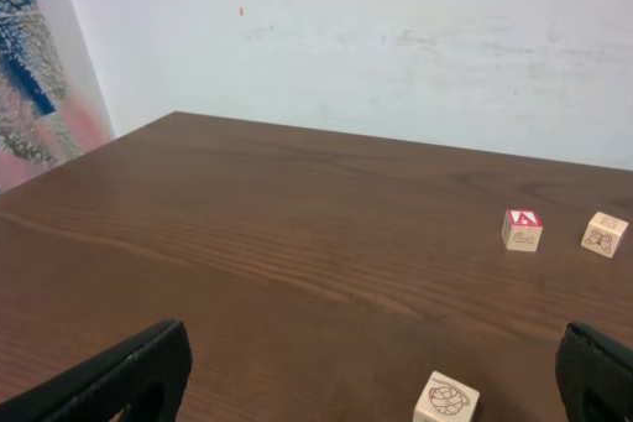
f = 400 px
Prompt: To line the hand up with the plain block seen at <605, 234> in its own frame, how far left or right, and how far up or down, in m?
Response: right: 0.23 m; down: 0.13 m

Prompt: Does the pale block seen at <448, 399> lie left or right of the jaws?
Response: right

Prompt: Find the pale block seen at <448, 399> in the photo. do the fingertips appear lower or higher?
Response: higher

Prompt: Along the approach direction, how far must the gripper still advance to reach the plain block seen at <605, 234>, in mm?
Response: 265 mm

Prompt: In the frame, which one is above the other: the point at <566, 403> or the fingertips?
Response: the fingertips

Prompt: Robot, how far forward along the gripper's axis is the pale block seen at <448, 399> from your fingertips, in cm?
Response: 9 cm

